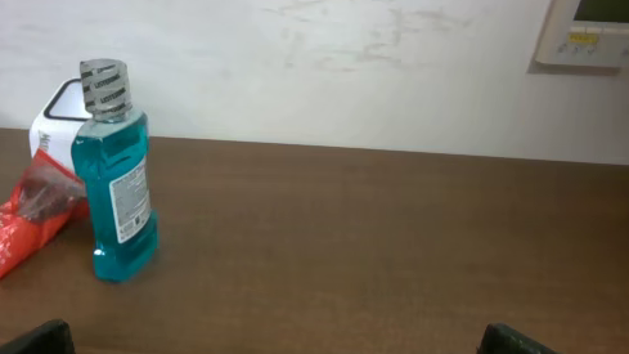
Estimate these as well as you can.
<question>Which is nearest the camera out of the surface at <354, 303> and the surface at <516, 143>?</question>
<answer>surface at <354, 303></answer>
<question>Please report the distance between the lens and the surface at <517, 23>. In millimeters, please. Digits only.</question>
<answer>581</answer>
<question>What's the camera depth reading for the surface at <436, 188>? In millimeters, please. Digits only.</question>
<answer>556</answer>
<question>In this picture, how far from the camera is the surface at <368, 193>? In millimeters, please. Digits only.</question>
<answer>523</answer>
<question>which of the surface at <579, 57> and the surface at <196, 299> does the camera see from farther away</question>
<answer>surface at <579, 57></answer>
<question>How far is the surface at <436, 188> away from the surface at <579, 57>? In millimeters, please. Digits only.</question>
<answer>271</answer>
